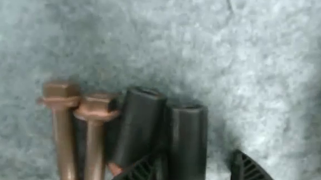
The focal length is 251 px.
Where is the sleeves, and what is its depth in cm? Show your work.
Location: (187, 143)
Edge pixels: (168, 143), (207, 143)
Span in the image = 207 - 168 = 39 px
Real span ≈ 1.7 cm
Distance = focal length * real span / span in the image = 251 * 1.7 / 39 = 10.9 cm
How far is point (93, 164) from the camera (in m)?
0.116
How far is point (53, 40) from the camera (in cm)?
11.4
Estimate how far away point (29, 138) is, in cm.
12.3
